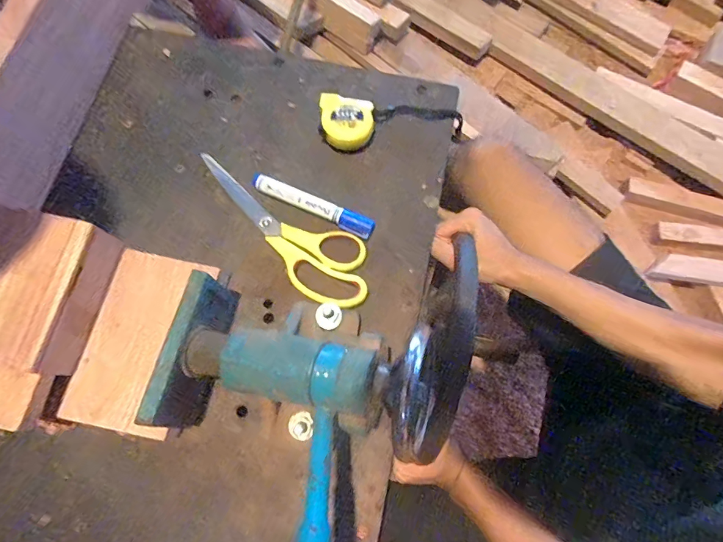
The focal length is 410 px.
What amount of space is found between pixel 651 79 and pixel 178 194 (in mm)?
1406

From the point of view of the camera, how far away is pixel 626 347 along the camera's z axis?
1.344 feet

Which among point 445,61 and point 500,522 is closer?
point 500,522

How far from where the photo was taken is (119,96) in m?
0.48

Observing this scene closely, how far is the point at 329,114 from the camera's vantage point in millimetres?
444

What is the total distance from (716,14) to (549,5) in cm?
50.0

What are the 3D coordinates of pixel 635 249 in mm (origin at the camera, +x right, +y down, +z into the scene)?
(732, -58, 1064)

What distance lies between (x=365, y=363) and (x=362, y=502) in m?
0.15

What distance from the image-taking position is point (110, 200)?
445mm

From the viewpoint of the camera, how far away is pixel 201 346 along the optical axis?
0.34 metres

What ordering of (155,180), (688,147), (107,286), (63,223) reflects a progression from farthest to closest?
(688,147), (155,180), (107,286), (63,223)

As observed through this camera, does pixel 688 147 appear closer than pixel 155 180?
No

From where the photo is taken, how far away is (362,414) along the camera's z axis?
291 mm

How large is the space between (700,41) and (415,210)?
139.4cm

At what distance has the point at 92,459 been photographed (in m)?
0.37

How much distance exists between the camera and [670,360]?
38.9 cm

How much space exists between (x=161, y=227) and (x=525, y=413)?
1.588 feet

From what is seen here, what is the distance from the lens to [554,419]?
1.627 ft

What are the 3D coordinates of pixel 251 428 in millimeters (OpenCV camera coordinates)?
(-101, 146, 380)

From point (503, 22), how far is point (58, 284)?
135.8 cm

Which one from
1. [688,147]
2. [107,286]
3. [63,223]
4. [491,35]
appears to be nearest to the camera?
[63,223]

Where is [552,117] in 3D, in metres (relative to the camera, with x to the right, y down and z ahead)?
(0.559, -0.447, 1.180)

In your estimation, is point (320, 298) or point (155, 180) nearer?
point (320, 298)
